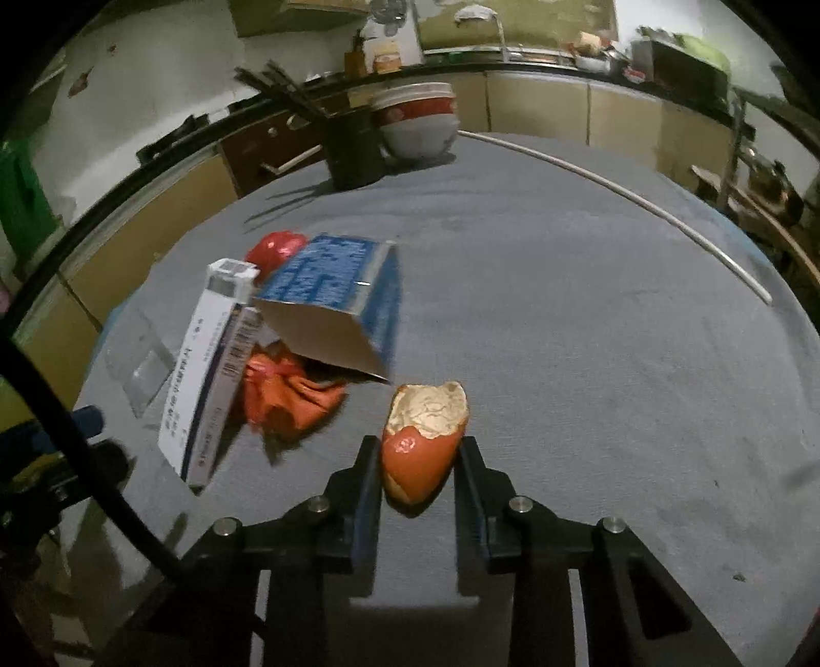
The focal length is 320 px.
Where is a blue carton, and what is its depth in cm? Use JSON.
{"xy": [339, 302], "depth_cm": 13.8}
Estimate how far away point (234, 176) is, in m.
0.534
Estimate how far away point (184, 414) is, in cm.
13.4
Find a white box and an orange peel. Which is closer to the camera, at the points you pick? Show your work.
White box: pixel (217, 370), depth: about 13.3 cm
Orange peel: pixel (425, 439), depth: about 10.5 cm
Compare the depths: 10.5 < 13.3
Answer: orange peel
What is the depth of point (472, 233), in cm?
23.5
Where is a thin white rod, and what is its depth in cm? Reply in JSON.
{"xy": [642, 204], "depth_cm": 24.5}
